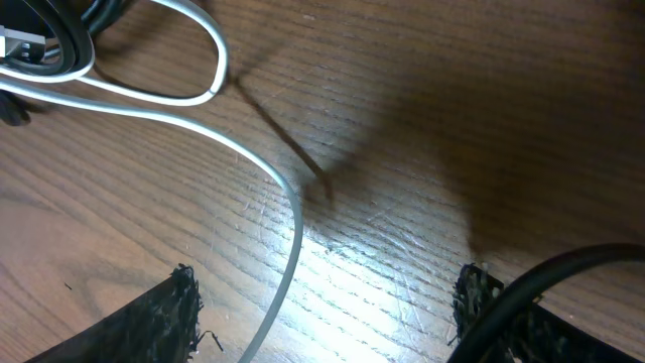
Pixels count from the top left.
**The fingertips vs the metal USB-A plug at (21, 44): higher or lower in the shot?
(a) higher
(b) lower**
b

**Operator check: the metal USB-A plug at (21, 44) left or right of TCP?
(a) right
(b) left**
b

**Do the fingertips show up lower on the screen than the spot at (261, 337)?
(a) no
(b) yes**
a

